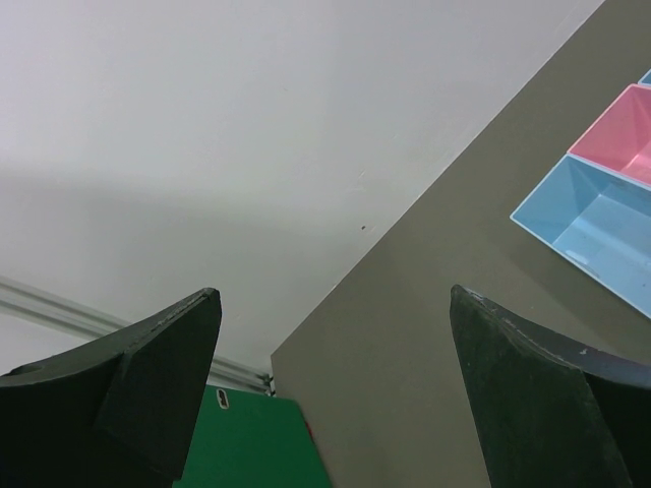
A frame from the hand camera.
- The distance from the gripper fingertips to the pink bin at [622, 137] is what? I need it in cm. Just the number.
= 35.9
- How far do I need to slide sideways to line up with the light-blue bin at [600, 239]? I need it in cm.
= right 24.7
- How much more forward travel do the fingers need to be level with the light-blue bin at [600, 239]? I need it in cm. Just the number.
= 15.9
